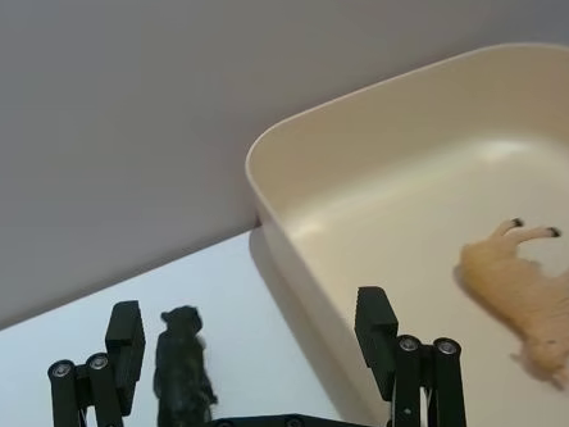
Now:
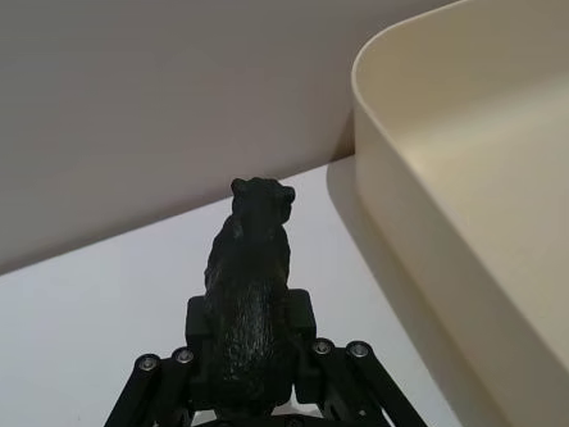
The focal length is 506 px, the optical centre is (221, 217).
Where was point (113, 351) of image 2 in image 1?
hidden
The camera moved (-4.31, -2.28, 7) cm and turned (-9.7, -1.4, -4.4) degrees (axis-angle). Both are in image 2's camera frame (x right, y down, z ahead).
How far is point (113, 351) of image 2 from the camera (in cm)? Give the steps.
Match in image 1: hidden, so can't triangulate
Depth by eye ~ 27.9 cm
